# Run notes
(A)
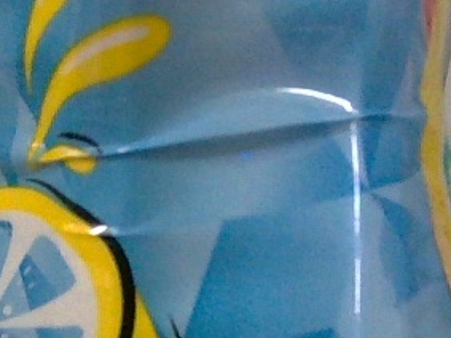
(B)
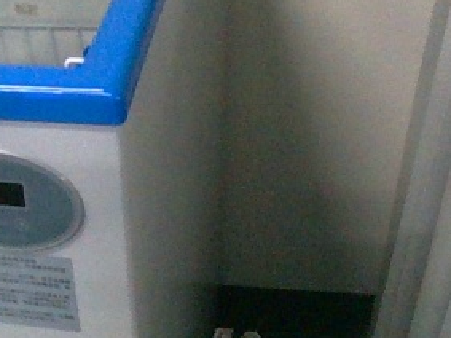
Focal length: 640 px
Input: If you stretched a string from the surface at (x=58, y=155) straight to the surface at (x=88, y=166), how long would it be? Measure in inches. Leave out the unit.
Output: 0.8
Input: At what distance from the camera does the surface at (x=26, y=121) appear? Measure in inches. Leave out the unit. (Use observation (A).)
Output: 2.5
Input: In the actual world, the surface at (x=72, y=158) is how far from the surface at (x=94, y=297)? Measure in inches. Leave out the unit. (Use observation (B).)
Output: 4.6
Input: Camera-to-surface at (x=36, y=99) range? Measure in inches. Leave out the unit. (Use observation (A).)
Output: 2.4
